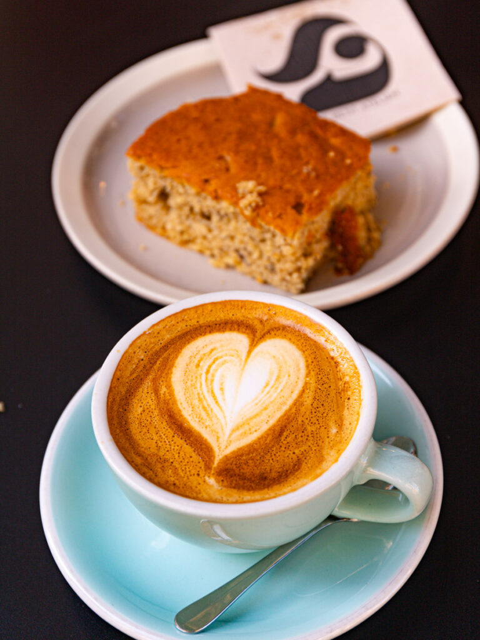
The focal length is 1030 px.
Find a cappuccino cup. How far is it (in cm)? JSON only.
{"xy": [247, 424], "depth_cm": 33.8}
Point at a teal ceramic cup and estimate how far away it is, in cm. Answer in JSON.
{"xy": [291, 504], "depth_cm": 30.8}
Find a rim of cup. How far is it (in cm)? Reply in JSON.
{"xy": [234, 507], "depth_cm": 30.8}
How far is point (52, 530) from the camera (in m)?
0.341
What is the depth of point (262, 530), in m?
0.316
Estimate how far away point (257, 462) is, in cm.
32.7
